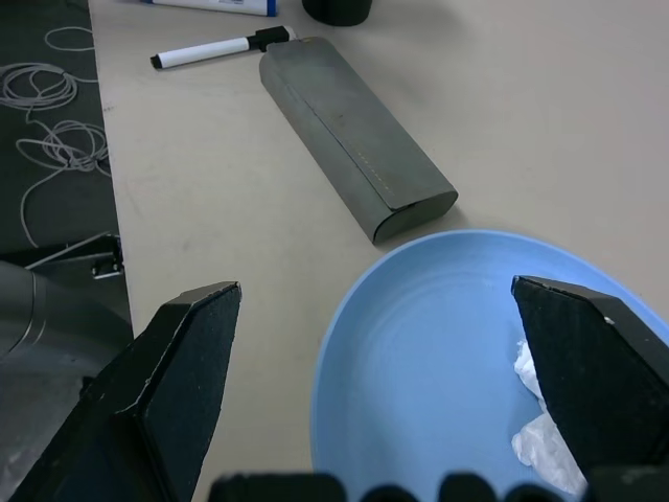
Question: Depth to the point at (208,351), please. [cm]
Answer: 8.0 cm

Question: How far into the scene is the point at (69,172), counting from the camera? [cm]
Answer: 104.0 cm

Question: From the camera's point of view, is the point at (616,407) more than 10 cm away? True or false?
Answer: false

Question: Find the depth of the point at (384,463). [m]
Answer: 0.162 m

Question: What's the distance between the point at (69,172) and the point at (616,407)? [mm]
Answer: 1231 mm

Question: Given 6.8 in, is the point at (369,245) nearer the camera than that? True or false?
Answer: false

